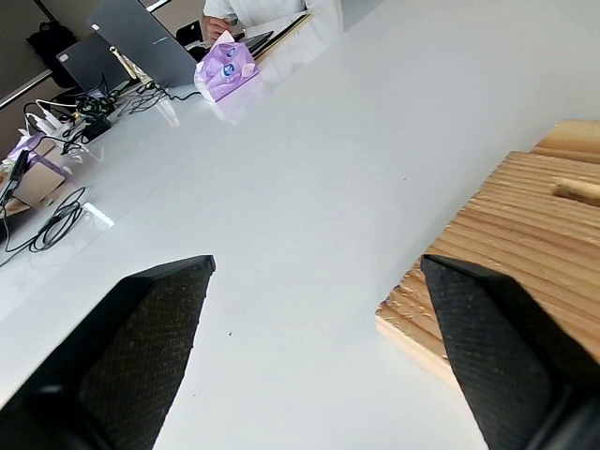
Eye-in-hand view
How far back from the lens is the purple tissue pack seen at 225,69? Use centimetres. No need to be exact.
56
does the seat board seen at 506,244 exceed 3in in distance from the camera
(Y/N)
Y
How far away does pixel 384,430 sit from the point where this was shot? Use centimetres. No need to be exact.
13
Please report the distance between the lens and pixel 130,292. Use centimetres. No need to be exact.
6
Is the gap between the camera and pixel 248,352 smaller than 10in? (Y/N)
Y
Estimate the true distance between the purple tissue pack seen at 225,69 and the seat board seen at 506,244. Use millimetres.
601
